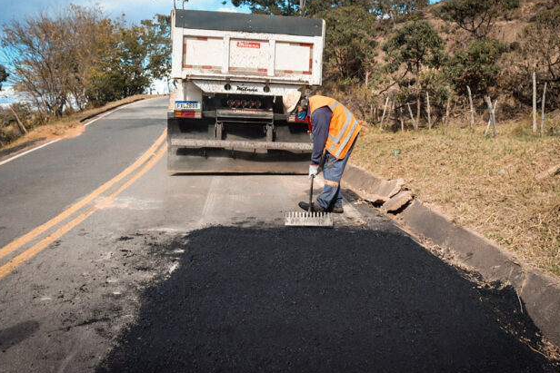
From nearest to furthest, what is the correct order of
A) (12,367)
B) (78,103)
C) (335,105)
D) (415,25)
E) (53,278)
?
(12,367), (53,278), (335,105), (415,25), (78,103)

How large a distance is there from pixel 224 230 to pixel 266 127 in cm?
378

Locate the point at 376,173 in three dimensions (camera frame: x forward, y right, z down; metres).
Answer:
(7.59, 1.75, -0.23)

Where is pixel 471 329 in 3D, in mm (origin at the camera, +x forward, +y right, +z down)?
(2632, 1208, 906)

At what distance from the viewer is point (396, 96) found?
1796 cm

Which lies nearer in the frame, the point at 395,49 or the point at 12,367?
the point at 12,367

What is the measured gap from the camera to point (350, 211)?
5.56 metres

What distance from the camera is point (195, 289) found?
3059 millimetres

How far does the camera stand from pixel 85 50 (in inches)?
1068

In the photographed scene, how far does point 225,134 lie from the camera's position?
7.84 metres

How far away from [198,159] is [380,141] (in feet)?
18.0

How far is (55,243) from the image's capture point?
4030mm

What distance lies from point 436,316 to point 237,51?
611cm

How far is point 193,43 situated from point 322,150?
3.74 m

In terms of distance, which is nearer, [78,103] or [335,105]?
[335,105]

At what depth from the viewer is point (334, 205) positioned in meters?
5.43

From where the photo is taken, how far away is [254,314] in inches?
108

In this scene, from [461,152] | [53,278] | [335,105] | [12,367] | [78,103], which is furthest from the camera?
[78,103]

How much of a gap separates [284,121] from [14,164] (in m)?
5.88

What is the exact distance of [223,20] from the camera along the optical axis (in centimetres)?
748

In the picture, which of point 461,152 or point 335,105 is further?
point 461,152

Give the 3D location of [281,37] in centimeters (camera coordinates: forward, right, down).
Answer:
(765, 3, -270)

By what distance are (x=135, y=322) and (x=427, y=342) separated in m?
1.78
